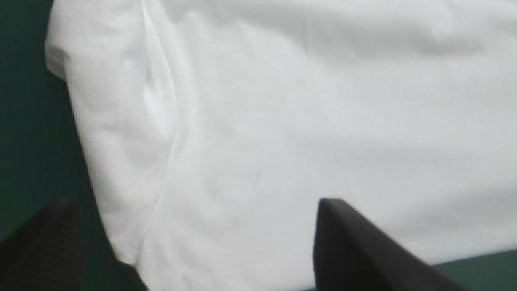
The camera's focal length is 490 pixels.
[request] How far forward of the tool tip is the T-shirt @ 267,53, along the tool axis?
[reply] 244 millimeters
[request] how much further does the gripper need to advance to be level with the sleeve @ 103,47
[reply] 208 millimeters
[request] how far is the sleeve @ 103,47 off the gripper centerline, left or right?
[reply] left by 60 millimeters
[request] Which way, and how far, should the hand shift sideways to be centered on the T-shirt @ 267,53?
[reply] right by 52 millimeters
